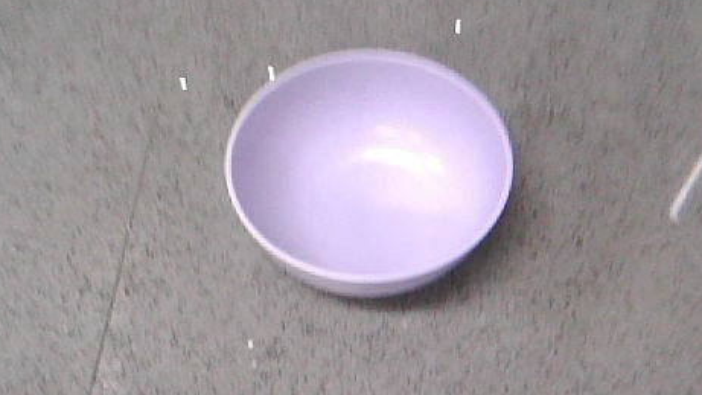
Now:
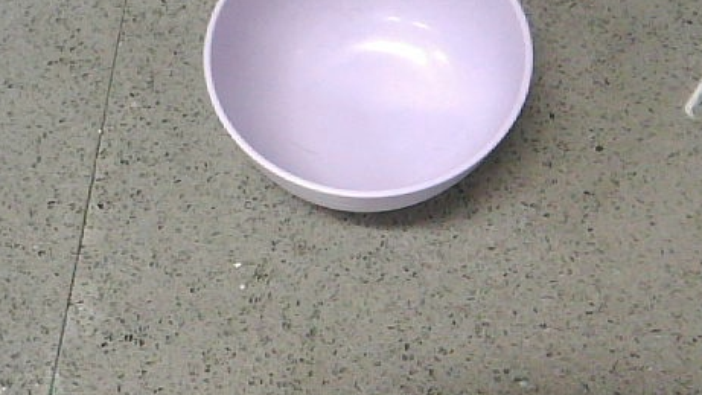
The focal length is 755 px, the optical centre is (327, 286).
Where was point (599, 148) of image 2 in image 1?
[578, 243]
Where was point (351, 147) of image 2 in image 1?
[354, 239]
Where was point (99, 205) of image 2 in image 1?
[126, 291]
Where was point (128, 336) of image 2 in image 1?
out of view
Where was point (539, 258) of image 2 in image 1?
[527, 339]
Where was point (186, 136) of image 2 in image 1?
[206, 231]
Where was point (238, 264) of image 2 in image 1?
[250, 344]
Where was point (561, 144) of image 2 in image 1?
[544, 239]
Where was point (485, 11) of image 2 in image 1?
[470, 123]
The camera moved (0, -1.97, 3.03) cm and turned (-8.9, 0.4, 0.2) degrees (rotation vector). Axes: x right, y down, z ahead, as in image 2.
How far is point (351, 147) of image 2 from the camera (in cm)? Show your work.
Same point in image 1: (354, 239)
Lens distortion: small
With the camera's turn undone = (354, 239) rotated by (8.9, -0.4, -0.2) degrees = (349, 119)
Disparity in y = 119 - 147 = -28 px
Pixels from centre = 119 - 286 = -167 px
Depth = (focal length * move down - pixels from centre * move ahead) / disparity = (755 * (-1.97) - (-167) * 3.03) / (-28) = (-1487.35 - (-506.01)) / (-28) = -981.34 / (-28) = 35.0 cm
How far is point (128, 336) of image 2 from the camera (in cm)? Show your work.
Same point in image 1: out of view, so can't triangulate
Depth: about 33.2 cm
